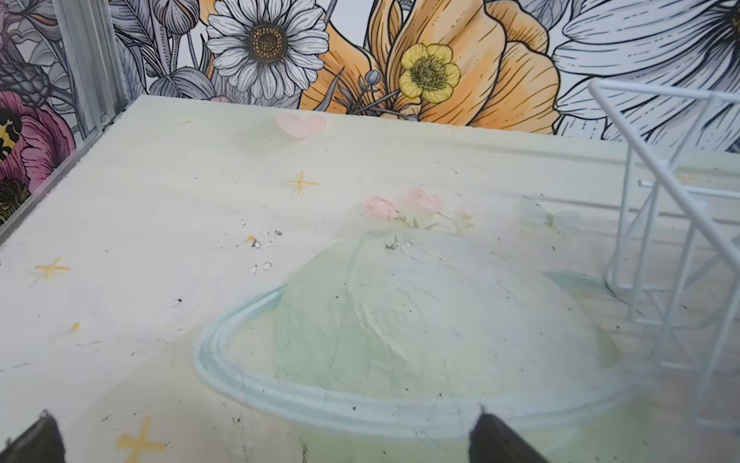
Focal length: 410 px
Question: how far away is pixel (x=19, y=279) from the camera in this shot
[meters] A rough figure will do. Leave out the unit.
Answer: 0.23

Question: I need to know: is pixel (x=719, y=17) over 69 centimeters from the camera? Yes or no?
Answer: No

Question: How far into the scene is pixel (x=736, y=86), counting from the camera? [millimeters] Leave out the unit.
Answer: 459

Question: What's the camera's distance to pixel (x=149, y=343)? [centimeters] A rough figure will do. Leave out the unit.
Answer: 22

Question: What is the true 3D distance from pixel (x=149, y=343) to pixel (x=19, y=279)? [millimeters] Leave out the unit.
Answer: 106

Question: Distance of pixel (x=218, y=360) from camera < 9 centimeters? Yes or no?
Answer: No

